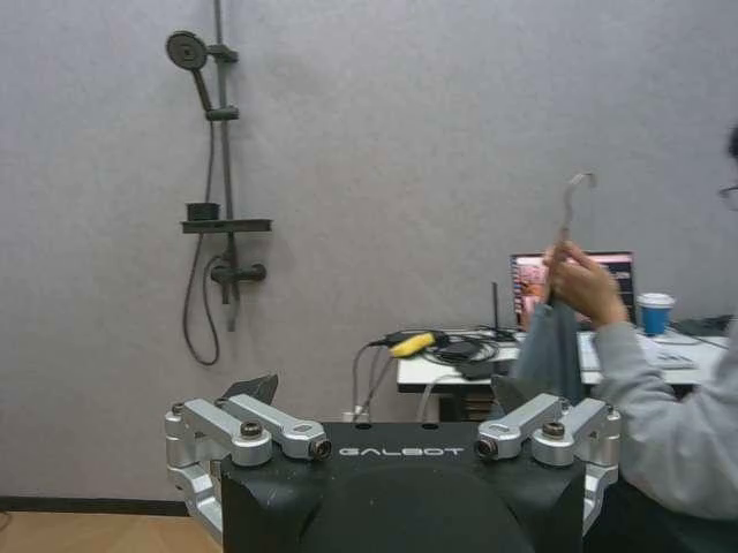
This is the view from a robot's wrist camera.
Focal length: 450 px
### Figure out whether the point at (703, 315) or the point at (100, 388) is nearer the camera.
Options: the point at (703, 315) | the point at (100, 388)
the point at (703, 315)

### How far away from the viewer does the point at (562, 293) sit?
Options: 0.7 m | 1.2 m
0.7 m

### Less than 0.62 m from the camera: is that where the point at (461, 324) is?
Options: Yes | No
No

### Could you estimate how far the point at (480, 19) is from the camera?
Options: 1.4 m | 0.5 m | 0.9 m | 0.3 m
1.4 m

